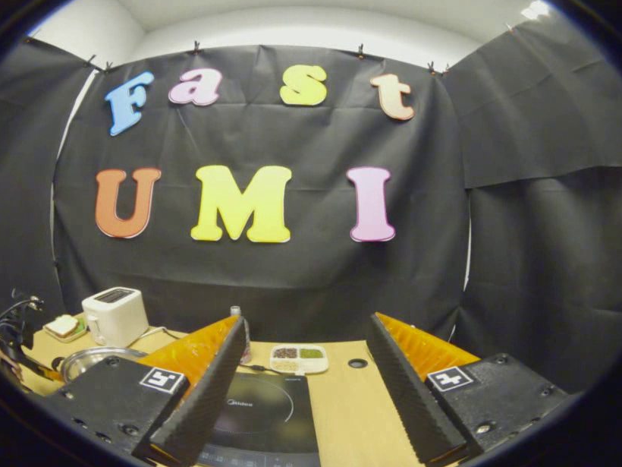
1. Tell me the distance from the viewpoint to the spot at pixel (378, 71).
The camera is 87.9 centimeters from the spot at pixel (378, 71).
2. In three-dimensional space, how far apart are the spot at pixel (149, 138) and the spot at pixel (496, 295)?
It comes to 149.9 centimeters.
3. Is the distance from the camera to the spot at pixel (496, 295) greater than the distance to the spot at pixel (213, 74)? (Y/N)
N
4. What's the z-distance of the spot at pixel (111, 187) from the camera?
Its depth is about 71.6 centimeters.
